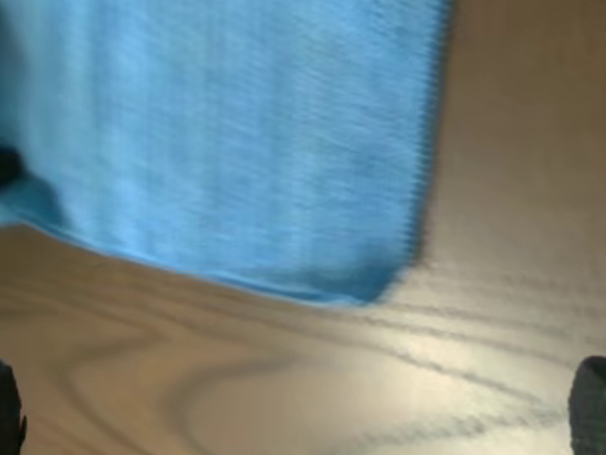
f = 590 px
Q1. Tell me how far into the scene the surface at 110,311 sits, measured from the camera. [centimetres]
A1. Approx. 32 centimetres.

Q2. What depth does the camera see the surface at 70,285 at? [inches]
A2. Approx. 13 inches.

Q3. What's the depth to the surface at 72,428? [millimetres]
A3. Approx. 366 millimetres.

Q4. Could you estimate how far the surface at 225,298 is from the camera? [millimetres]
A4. Approx. 276 millimetres.

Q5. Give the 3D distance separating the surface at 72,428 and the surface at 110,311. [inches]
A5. Approx. 4 inches.

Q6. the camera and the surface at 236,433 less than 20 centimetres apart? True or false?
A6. False.

